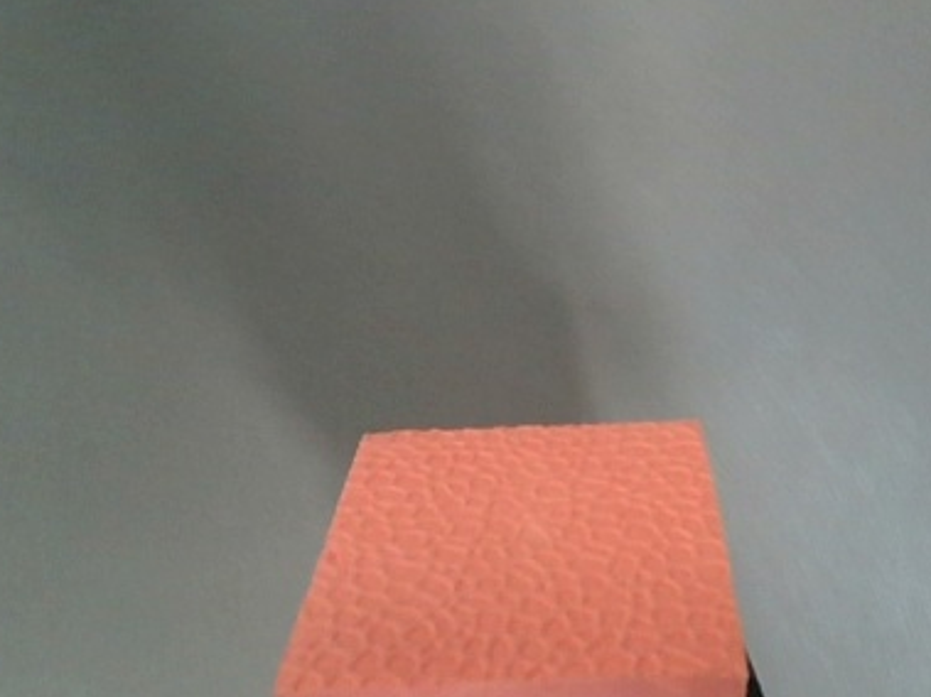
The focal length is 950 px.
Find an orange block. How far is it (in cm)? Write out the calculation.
Location: (512, 681)
Edge pixels: (281, 667), (745, 667)
Size in the image = 745 - 281 = 464 px
Actual size ≈ 6.4 cm
Depth = focal length × actual size / size in the image = 950 × 6.4 / 464 = 13.1 cm
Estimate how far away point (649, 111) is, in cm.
23.7
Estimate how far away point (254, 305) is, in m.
0.25
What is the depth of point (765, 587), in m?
0.25
